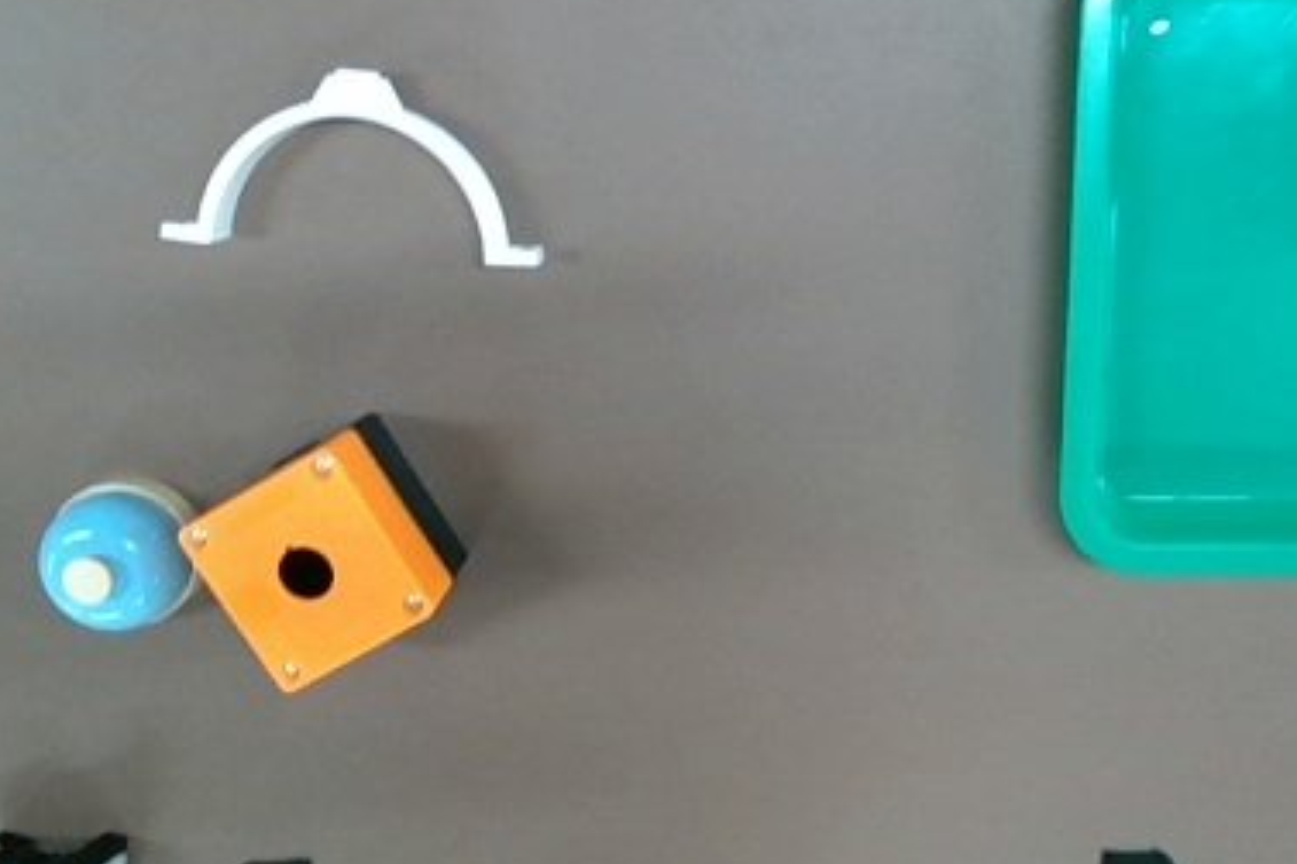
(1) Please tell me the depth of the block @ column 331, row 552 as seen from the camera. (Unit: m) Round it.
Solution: I'd estimate 0.51 meters.
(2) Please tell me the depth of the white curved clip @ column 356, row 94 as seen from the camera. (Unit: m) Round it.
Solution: I'd estimate 0.52 meters.
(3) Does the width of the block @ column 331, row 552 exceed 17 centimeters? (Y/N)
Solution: N
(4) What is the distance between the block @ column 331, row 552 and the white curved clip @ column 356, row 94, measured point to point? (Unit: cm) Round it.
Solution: roughly 18 centimeters
